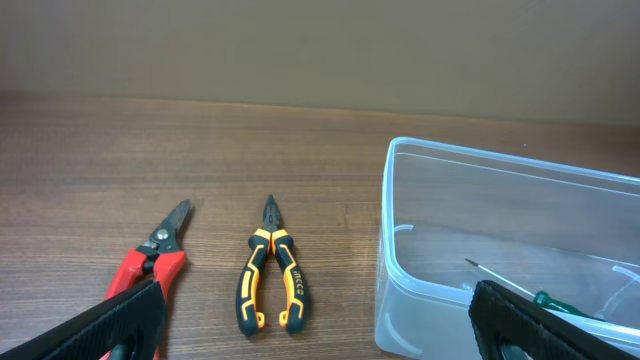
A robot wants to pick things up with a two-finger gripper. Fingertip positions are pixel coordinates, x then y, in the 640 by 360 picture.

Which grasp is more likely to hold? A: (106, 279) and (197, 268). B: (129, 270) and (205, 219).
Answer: A

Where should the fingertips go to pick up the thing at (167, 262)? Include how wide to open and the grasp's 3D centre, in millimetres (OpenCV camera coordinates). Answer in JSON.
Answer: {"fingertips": [[103, 275], [202, 255]], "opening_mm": 80, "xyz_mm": [-148, 75, 287]}

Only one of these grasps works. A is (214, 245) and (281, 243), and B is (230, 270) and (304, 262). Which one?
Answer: B

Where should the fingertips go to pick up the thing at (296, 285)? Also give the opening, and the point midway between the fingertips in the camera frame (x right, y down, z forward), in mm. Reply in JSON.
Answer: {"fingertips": [[236, 254], [304, 251]], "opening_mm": 63, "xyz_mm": [-48, 69, 310]}

